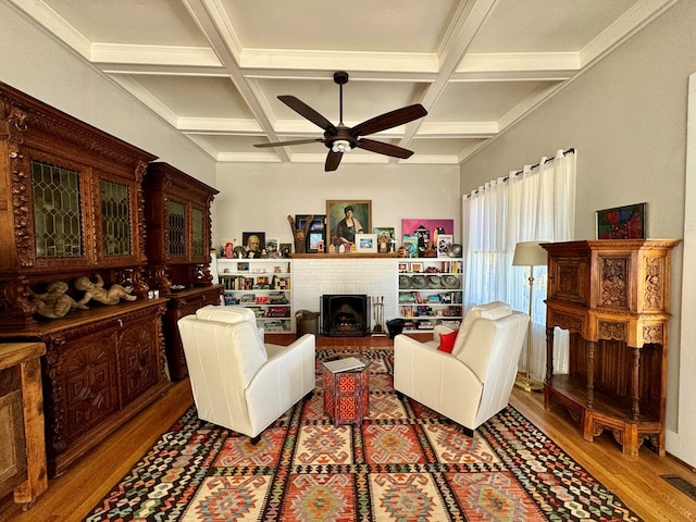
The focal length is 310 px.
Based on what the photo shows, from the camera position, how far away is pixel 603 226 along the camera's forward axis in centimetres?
255

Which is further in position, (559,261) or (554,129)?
(554,129)

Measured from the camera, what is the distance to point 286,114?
3.89 meters

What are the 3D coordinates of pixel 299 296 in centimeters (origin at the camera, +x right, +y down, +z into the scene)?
(-84, 62, 533)

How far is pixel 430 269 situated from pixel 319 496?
4.27 m

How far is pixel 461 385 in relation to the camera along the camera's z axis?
7.60ft

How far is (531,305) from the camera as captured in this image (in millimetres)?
3305

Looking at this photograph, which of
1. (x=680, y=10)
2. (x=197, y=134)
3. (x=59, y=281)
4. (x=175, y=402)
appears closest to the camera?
(x=680, y=10)

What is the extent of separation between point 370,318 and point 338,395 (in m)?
2.90

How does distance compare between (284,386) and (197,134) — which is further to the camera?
(197,134)

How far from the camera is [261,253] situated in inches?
213

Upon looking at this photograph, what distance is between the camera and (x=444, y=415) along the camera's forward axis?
256 cm

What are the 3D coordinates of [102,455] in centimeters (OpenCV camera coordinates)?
(-178, 141, 222)

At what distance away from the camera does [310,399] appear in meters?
2.97

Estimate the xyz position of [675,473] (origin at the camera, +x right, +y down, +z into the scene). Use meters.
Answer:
(2.10, 1.36, 1.96)

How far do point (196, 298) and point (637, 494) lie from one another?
13.8ft

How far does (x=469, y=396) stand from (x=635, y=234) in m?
1.73

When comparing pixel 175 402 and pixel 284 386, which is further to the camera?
pixel 175 402

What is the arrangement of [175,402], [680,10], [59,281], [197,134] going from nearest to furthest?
[680,10], [59,281], [175,402], [197,134]

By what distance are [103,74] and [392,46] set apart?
2.66m

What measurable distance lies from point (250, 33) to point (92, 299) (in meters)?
2.59

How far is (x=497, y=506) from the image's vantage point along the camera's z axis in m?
1.75

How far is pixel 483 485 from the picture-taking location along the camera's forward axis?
1893mm
